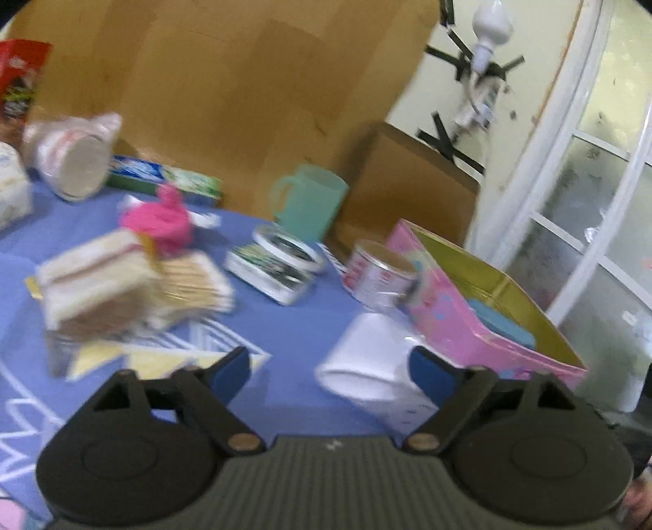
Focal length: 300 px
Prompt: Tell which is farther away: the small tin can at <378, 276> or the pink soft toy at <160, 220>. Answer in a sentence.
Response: Of the small tin can at <378, 276> and the pink soft toy at <160, 220>, the more remote from the camera is the small tin can.

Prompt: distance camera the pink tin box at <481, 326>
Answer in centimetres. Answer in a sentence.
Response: From where the picture was taken, the pink tin box at <481, 326> is about 25.0 centimeters away.

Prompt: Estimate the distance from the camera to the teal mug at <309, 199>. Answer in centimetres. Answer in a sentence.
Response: From the lens, the teal mug at <309, 199> is about 41.9 centimeters away.

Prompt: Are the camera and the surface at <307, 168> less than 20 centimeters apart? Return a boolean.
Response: false

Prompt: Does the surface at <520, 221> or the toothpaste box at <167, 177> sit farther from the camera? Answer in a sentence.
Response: Between the toothpaste box at <167, 177> and the surface at <520, 221>, the one that lies farther from the camera is the surface at <520, 221>.

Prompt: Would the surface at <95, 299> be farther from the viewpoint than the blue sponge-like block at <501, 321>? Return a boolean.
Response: false

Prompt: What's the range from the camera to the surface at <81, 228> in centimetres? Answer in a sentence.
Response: From the viewpoint of this photo, the surface at <81, 228> is 21.1 centimeters away.

